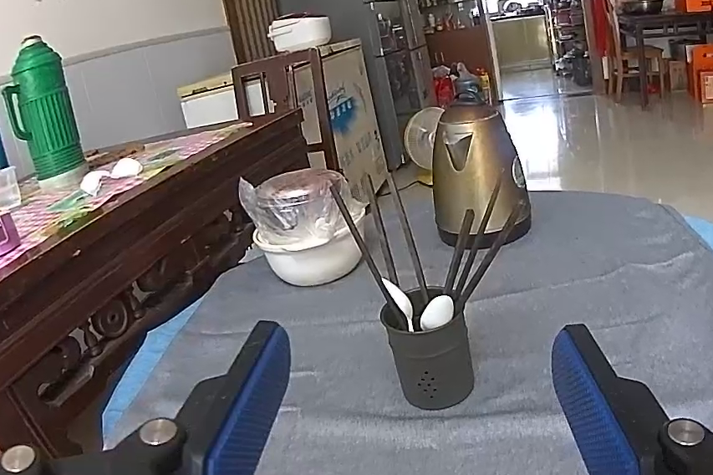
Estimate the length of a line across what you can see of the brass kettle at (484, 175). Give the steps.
Actual size: about 13.9 cm
Edge pixels: (433, 175), (523, 175)
Apparent size = 523 - 433 = 90 px
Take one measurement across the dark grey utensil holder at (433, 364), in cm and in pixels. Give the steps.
Actual size: about 7.2 cm
Edge pixels: (394, 360), (469, 348)
Apparent size = sqrt((469 - 394)^2 + (360 - 348)^2) = 76 px
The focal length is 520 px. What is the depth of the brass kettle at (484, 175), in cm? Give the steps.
Distance = focal length * actual size / apparent size = 520 * 13.9 / 90 = 80.3 cm
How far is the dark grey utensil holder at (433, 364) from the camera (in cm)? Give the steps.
Distance = focal length * actual size / apparent size = 520 * 7.2 / 76 = 49.3 cm
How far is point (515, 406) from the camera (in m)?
0.460
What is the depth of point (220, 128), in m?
1.170
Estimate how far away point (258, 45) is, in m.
2.918
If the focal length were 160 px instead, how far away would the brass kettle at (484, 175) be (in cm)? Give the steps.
Distance = focal length * actual size / apparent size = 160 * 13.9 / 90 = 24.7 cm
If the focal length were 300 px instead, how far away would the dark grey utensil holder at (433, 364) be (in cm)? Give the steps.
Distance = focal length * actual size / apparent size = 300 * 7.2 / 76 = 28.4 cm
